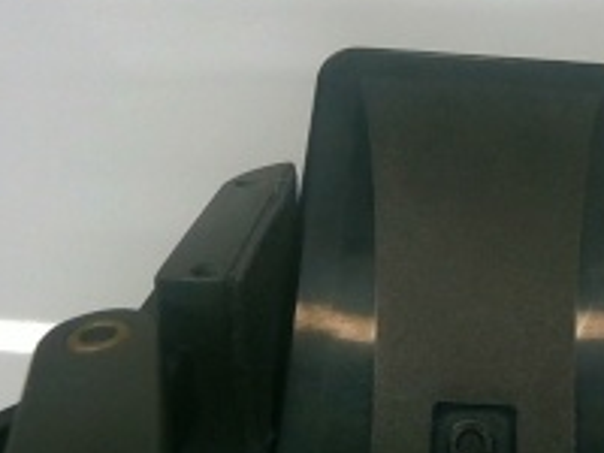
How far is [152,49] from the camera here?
174mm

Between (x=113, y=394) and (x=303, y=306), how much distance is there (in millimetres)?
29

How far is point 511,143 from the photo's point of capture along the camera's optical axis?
9.0 cm

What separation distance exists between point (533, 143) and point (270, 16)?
4.00 inches

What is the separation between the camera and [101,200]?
158 mm

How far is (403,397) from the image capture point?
0.08m

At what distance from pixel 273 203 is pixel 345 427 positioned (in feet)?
0.10

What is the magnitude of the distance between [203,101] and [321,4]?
0.04 meters

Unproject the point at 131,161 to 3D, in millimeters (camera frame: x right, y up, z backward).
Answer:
(-38, 15, -161)

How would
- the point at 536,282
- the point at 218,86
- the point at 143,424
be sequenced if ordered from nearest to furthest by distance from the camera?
the point at 143,424, the point at 536,282, the point at 218,86

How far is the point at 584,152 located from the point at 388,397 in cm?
4.4

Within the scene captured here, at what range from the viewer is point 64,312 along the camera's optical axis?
14.8 centimetres

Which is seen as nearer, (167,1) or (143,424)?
(143,424)

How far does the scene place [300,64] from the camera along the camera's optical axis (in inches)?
6.48

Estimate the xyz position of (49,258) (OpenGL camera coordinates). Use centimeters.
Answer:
(-5.3, -0.7, -15.4)

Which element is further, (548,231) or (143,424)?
(548,231)

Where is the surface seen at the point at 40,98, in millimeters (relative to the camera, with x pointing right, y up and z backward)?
(-62, 31, -173)

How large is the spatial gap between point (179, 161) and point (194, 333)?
91mm

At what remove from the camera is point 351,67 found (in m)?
0.10

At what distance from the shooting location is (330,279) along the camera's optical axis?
0.285 ft

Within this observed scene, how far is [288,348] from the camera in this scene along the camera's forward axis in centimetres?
8.5

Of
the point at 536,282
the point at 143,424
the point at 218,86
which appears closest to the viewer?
the point at 143,424

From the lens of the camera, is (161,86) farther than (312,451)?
Yes
